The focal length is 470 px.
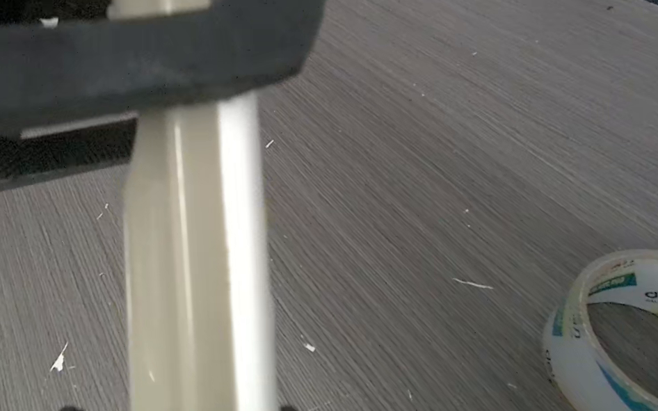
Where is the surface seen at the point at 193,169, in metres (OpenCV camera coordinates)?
(-0.019, -0.005, 0.065)

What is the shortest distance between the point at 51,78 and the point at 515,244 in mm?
372

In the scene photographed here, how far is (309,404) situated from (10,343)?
0.735ft

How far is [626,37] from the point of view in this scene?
516 mm

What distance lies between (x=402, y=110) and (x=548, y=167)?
0.115 meters

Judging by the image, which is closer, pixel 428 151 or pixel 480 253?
pixel 480 253

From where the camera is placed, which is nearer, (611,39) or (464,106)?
(464,106)

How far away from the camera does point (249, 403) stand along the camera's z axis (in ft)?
0.219

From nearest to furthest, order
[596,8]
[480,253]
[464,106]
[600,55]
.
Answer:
[480,253]
[464,106]
[600,55]
[596,8]

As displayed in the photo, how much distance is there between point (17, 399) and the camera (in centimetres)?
29.2

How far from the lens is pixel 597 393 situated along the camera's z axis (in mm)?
299

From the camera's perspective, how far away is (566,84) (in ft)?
1.577

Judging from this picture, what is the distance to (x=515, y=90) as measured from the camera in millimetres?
476

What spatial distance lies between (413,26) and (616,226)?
25.2cm

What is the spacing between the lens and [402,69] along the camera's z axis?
1.614 ft

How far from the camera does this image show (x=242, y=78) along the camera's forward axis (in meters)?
0.060

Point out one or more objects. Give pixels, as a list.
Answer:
- clear tape roll (610, 288)

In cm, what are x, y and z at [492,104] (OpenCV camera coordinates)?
(13.2, -8.4, 46.5)
